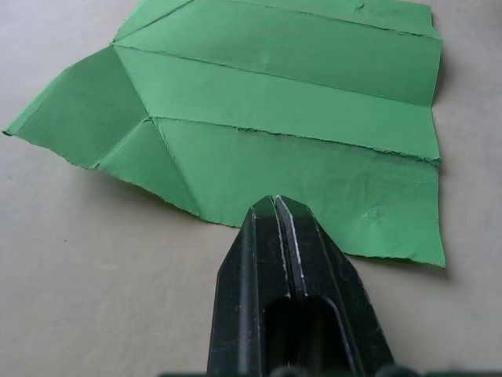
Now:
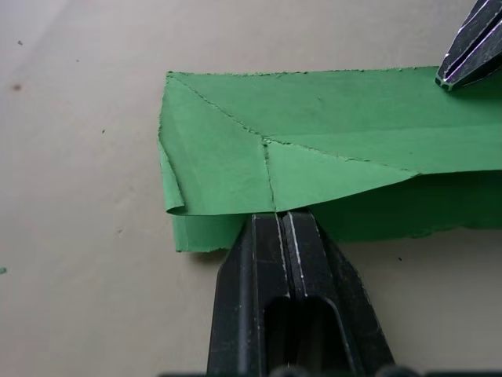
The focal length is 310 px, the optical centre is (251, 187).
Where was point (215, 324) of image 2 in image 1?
on the gripper
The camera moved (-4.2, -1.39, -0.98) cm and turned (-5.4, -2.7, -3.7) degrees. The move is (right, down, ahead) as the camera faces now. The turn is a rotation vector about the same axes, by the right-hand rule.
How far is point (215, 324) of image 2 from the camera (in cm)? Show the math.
Match in image 1: it moves with the camera, so can't triangulate
Depth ≈ 5.7 cm
